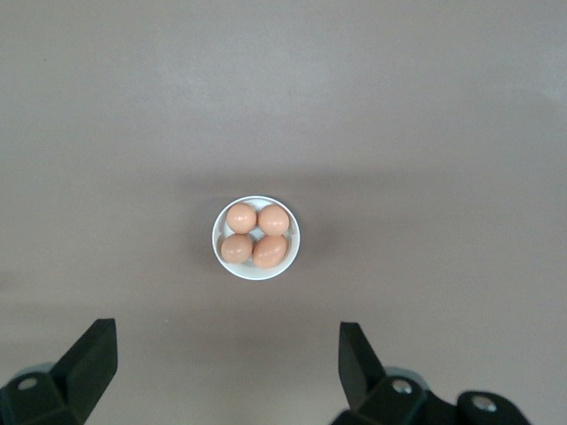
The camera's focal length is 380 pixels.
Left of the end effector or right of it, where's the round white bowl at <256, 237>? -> right
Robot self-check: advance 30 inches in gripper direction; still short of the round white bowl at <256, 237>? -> no
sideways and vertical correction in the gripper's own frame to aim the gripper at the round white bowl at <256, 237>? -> right 0.6 inches, down 1.9 inches
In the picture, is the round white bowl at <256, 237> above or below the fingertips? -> above
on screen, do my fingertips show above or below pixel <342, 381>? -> above
